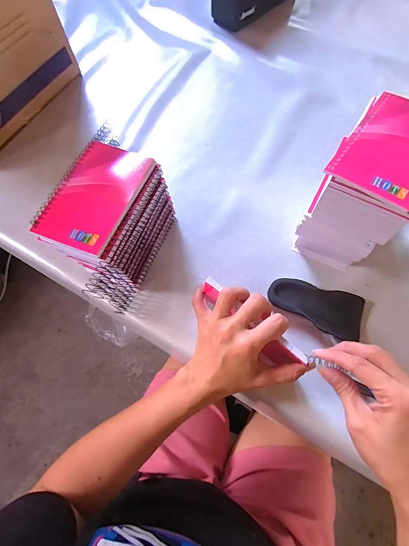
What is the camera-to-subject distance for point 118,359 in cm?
111.9

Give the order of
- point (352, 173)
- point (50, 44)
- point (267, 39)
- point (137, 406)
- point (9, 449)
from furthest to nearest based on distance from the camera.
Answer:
point (9, 449) > point (267, 39) > point (50, 44) > point (137, 406) > point (352, 173)

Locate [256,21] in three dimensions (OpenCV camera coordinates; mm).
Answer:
(110, -531, 604)

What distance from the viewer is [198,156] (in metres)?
0.481

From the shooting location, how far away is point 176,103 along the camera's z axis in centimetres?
51.4

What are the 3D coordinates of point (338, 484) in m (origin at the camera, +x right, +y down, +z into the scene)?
(0.446, 0.702, 0.950)

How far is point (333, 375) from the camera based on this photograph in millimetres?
270

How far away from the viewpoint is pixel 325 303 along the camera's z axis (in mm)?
364

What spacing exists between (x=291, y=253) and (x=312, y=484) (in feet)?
1.111

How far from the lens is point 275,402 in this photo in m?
0.337

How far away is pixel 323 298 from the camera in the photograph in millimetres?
366

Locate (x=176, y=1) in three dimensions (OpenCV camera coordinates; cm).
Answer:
(-6.3, -61.1, 64.3)

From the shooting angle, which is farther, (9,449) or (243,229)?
(9,449)

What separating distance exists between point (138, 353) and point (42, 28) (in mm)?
972

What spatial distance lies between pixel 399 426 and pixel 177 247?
31.4cm

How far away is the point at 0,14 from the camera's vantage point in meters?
0.404

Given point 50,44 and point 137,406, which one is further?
point 50,44

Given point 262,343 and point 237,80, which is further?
point 237,80

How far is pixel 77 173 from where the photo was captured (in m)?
0.316

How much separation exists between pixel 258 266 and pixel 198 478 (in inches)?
12.79

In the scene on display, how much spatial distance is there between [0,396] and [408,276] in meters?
1.381

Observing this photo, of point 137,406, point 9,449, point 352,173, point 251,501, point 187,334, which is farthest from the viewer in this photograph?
point 9,449

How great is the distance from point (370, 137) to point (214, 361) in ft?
0.886
